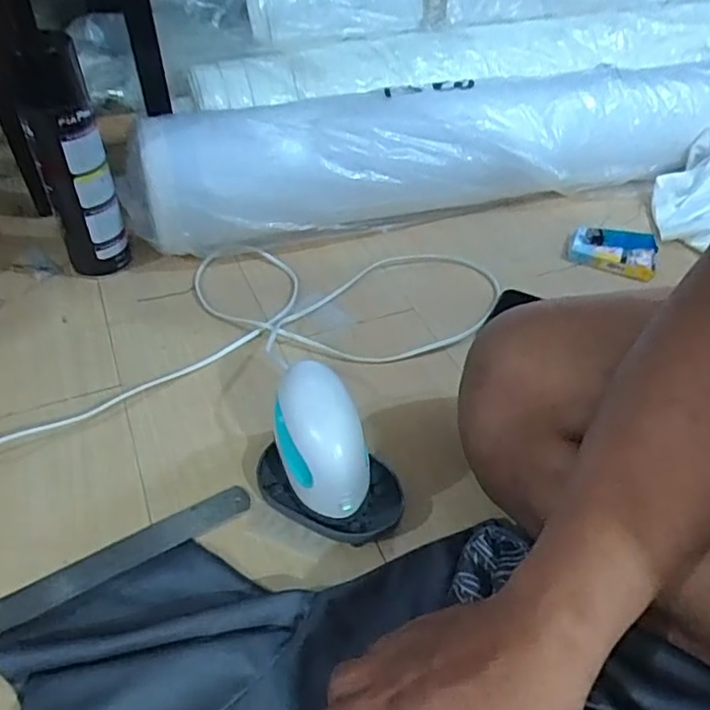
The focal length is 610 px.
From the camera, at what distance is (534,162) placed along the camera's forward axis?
0.77m

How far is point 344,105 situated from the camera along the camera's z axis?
0.67 m

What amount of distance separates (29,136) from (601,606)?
59.3 cm

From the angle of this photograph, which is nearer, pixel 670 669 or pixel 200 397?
pixel 670 669

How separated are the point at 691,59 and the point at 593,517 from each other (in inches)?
34.33

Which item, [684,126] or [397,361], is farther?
[684,126]

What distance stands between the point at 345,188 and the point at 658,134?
17.43 inches

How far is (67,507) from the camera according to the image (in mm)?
475

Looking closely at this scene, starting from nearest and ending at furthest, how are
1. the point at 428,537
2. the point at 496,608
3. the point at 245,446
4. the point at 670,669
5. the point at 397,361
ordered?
the point at 496,608
the point at 670,669
the point at 428,537
the point at 245,446
the point at 397,361

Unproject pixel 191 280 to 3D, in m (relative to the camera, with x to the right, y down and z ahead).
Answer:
(-0.179, -0.082, 0.676)

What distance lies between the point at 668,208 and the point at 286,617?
708mm

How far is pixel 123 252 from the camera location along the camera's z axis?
673 mm

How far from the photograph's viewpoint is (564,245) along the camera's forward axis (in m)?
0.74

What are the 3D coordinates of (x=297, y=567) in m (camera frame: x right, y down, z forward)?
(-0.042, 0.155, 0.448)

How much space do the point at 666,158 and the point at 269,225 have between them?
1.803 feet

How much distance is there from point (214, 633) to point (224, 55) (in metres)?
0.66

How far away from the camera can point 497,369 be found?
0.42 m

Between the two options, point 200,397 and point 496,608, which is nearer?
point 496,608

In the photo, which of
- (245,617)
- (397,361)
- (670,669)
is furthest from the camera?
(397,361)

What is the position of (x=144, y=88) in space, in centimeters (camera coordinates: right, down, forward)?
(-25.4, -32.1, 74.0)

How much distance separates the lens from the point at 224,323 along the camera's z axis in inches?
24.67

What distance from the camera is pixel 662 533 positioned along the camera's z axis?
30.6 cm

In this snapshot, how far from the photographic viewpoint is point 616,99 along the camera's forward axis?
0.79m
